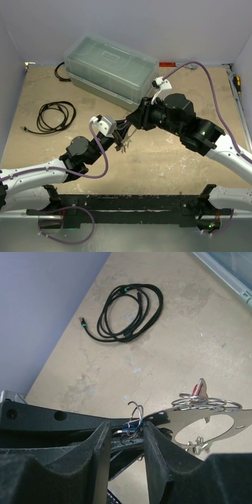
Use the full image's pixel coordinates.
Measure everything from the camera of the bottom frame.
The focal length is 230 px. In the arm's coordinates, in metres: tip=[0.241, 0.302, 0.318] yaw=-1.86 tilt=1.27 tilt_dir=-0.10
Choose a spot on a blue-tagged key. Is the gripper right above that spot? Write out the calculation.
Blue-tagged key: pixel (134, 425)
Going straight down, the gripper lands at: (221, 456)
Error right in the image ≈ -0.006 m
Error up in the image ≈ 0.001 m
Image right, in the arm's axes = (cos(yaw), sin(yaw)) = (cos(-1.86), sin(-1.86)) = (-0.285, -0.958)
Image up, in the arm's axes = (-sin(yaw), cos(yaw)) = (0.958, -0.285)
Move = error right × image right + error up × image up = -0.006 × (-0.285, -0.958) + 0.001 × (0.958, -0.285) = (0.003, 0.005) m
New position = tip + move = (0.241, 0.302) + (0.003, 0.005) = (0.244, 0.307) m
Distance to move = √(0.003² + 0.005²) = 0.006 m
Lined up (within 0.02 m)? 0.006 < 0.02, so yes
